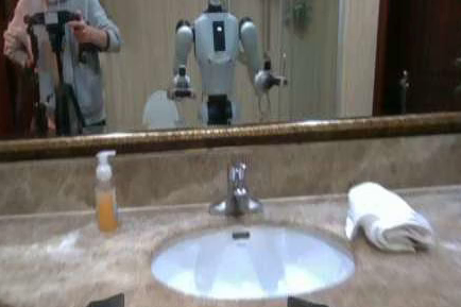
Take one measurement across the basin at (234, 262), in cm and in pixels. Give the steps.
Physical span ~ 43.2 cm
Edges: (151, 262), (354, 262)
Apparent span = 354 - 151 = 203 px
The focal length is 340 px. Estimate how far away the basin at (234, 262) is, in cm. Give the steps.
Distance from the camera = focal length * physical span / apparent span = 340 * 43.2 / 203 = 72.4 cm
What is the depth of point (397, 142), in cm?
98.7
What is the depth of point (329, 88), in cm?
265.2
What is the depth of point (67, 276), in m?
0.70
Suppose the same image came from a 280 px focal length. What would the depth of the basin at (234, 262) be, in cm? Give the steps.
Distance from the camera = focal length * physical span / apparent span = 280 * 43.2 / 203 = 59.6 cm
